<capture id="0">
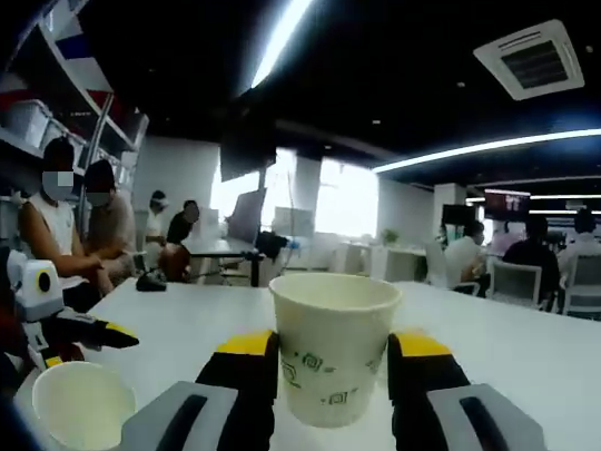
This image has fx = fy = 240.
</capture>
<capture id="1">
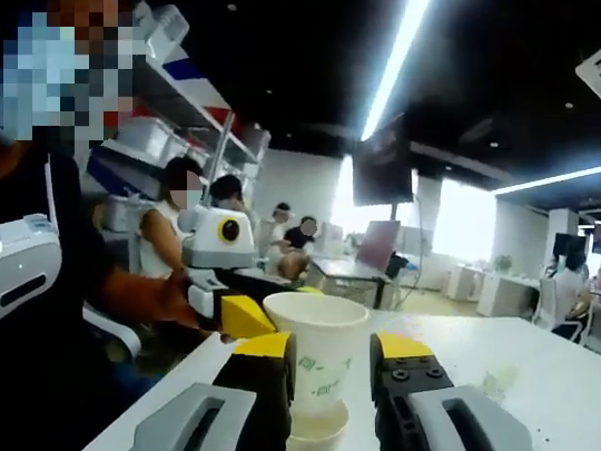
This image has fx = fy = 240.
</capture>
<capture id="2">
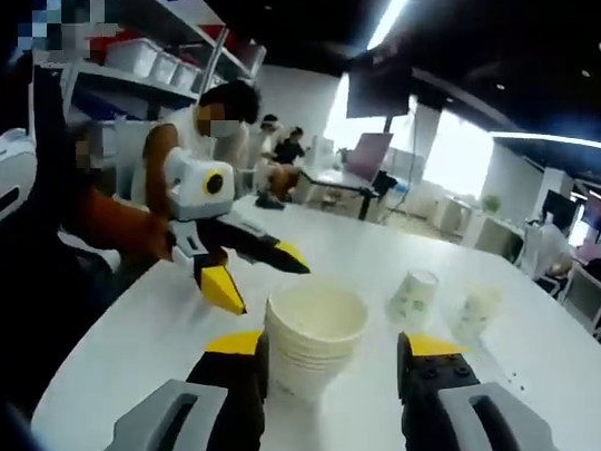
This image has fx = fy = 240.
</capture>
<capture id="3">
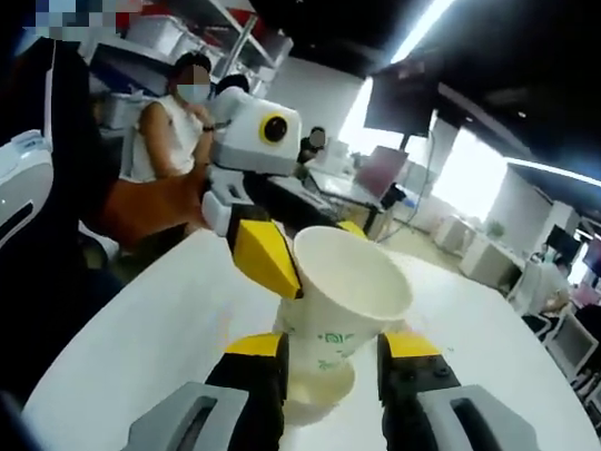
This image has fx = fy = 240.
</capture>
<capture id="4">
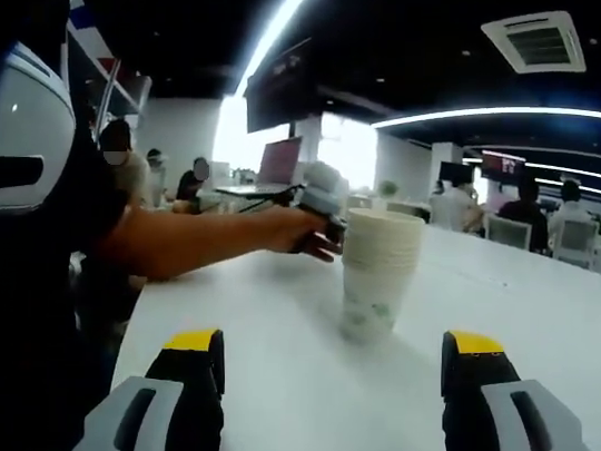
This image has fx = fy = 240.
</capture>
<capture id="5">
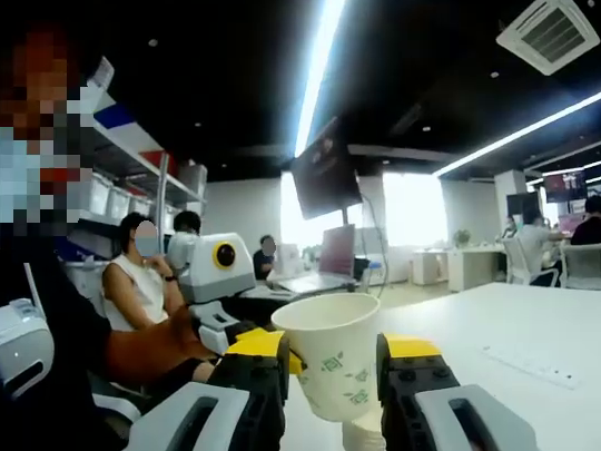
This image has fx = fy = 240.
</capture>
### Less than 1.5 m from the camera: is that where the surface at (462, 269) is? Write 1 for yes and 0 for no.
0

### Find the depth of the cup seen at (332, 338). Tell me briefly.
Roughly 0.121 m from the viewpoint.

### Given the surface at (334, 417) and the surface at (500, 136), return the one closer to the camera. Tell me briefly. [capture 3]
The surface at (334, 417), it seems.

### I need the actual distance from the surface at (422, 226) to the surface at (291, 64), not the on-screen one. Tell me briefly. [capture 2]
~4.447 m

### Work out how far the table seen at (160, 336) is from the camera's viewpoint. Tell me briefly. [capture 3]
0.234 m from the camera.

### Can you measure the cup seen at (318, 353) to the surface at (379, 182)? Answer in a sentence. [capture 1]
That's roughly 0.990 m.

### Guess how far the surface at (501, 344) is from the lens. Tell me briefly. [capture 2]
0.273 m from the camera.

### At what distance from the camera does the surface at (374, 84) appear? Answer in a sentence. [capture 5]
It's roughly 2.388 m from the lens.

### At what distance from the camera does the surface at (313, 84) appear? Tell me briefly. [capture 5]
Depth: 2.013 m.

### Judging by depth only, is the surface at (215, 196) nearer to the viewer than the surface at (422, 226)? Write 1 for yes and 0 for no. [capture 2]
1

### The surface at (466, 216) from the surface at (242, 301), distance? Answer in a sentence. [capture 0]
I get 3.912 m.

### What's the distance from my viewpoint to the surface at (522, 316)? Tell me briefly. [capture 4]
Roughly 0.216 m from the viewpoint.

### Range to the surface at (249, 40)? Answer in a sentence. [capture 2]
The surface at (249, 40) sits about 2.686 m away.

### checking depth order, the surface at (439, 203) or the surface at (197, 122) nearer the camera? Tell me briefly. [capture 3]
Looks like the surface at (197, 122).

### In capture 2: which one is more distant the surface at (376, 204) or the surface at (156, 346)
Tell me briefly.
The surface at (376, 204), by depth.

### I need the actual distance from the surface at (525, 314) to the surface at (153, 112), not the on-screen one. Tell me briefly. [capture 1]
Straight line: 5.734 m.

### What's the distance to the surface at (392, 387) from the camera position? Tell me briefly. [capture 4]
0.149 m or so.

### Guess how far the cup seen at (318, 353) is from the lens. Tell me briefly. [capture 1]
Roughly 0.129 m.

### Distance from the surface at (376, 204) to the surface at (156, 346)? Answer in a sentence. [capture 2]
My estimate is 2.248 m.

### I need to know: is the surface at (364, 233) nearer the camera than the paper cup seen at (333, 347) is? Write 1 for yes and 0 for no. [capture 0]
0

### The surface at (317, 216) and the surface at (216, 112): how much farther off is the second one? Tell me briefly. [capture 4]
3.950 m more distance.

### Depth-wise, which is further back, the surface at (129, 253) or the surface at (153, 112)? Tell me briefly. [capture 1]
Looks like the surface at (153, 112).

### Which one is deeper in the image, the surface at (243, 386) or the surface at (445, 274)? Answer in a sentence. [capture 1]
That's the surface at (445, 274).

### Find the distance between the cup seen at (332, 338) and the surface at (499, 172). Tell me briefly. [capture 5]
~7.561 m

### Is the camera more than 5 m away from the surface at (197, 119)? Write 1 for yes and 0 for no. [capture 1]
0

